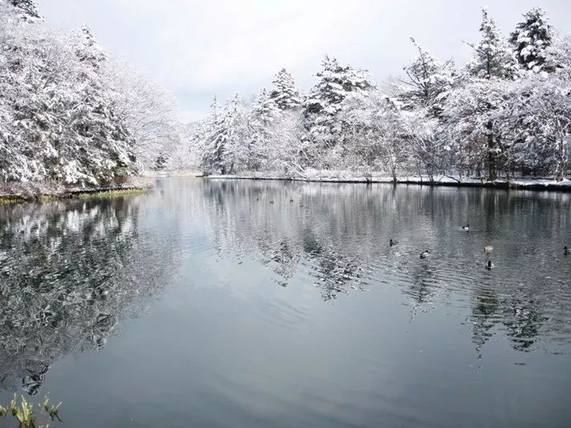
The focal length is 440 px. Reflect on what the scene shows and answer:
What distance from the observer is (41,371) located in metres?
7.28

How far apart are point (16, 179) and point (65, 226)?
1478cm

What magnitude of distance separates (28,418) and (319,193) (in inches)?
1463

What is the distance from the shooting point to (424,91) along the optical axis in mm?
62295

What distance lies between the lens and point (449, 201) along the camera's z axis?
31.6 m

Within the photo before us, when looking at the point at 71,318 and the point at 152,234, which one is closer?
the point at 71,318

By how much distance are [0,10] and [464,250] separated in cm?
3676

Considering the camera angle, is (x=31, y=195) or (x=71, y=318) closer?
(x=71, y=318)

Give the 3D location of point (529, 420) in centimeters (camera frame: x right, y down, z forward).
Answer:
(319, 269, 586)

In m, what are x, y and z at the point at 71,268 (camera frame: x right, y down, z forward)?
(-6.74, 1.72, 13.85)

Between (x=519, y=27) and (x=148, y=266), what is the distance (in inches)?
2314

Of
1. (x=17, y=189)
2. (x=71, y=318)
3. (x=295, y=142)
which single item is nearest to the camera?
(x=71, y=318)

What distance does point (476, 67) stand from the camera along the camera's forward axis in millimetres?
50179

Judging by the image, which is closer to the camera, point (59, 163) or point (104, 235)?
point (104, 235)

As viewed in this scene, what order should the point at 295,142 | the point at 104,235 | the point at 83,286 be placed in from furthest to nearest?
the point at 295,142
the point at 104,235
the point at 83,286

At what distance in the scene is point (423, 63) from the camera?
59.7m

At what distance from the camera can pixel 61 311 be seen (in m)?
10.0

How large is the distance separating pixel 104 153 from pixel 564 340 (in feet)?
138

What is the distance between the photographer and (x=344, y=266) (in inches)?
554

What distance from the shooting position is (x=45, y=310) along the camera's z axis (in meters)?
10.1

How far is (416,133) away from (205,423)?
4998 centimetres

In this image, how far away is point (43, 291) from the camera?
37.7 ft

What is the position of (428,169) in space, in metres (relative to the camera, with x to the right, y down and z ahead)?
(16.20, -5.01, 50.63)
